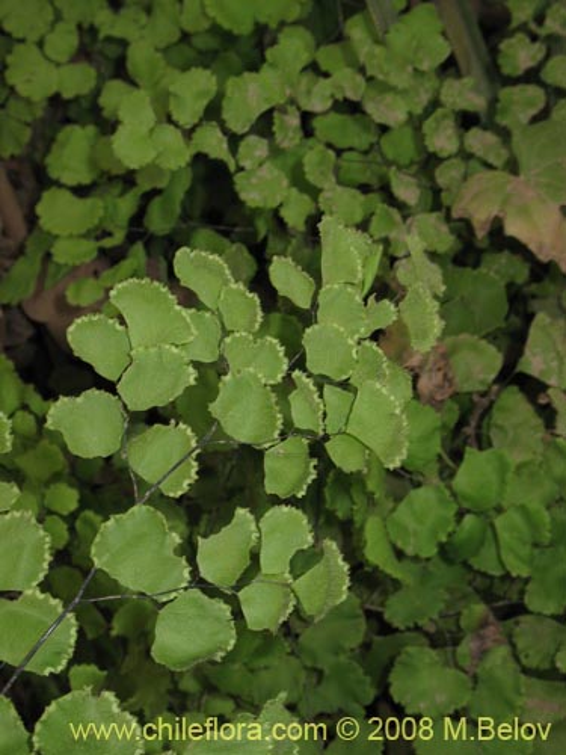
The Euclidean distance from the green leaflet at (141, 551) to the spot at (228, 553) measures 1.5 centimetres.
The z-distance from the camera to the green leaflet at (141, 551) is 21.2 centimetres.
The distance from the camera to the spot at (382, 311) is 24.9 centimetres.
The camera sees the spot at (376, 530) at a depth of 28.1 centimetres.
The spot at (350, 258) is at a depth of 24.4 centimetres.
